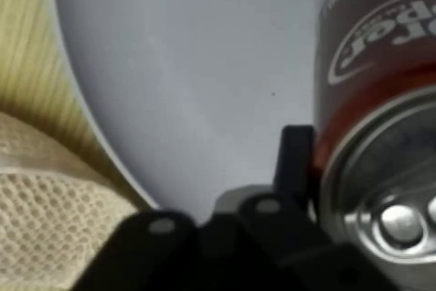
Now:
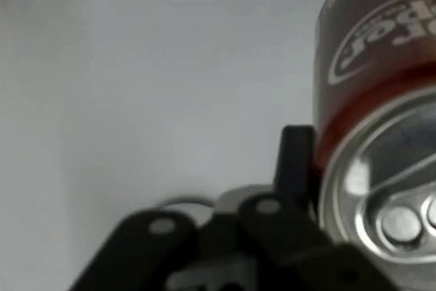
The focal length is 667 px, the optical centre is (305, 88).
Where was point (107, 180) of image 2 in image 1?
out of view
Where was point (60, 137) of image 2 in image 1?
out of view
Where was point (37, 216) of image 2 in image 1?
out of view
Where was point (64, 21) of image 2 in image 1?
out of view
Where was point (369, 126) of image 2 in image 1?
moved
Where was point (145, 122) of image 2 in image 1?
out of view
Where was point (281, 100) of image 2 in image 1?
out of view
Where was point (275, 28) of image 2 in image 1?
out of view
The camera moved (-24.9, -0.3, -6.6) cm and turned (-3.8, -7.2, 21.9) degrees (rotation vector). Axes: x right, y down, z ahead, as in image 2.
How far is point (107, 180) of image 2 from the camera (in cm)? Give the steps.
Same point in image 1: out of view, so can't triangulate
Depth ≈ 33.9 cm
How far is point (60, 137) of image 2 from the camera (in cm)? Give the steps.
Same point in image 1: out of view, so can't triangulate
Depth ≈ 32.6 cm
